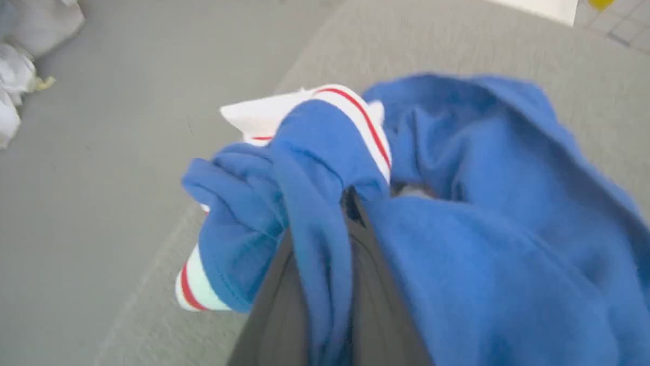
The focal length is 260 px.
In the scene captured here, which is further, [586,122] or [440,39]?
[440,39]

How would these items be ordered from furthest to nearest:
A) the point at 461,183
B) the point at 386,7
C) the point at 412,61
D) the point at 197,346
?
the point at 386,7
the point at 412,61
the point at 197,346
the point at 461,183

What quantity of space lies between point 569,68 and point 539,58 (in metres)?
0.021

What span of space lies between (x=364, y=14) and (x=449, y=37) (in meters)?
0.077

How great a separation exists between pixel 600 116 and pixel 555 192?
0.074m

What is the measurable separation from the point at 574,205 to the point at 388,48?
0.160 meters

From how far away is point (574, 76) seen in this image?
0.591ft

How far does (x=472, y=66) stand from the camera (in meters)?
0.190

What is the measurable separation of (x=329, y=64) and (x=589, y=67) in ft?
0.626

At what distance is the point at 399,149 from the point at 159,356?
0.206 meters

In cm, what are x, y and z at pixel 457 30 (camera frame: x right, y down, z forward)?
(10.6, -12.2, 20.5)

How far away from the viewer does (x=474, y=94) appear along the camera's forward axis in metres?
0.163

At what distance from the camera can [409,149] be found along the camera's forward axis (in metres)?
0.164

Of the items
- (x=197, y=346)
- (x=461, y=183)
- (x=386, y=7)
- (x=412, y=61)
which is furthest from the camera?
(x=386, y=7)

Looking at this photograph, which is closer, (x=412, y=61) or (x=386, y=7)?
(x=412, y=61)

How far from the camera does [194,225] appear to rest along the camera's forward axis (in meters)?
0.196

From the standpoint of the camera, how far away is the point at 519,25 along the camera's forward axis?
0.666ft

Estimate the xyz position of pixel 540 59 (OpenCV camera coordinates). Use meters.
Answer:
(0.158, -0.091, 0.188)

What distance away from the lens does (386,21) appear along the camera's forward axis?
219 millimetres

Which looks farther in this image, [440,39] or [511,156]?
[440,39]

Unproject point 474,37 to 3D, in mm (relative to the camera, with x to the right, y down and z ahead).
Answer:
(117, -113, 201)

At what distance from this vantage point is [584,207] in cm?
14.1

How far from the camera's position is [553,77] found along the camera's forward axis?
0.181m
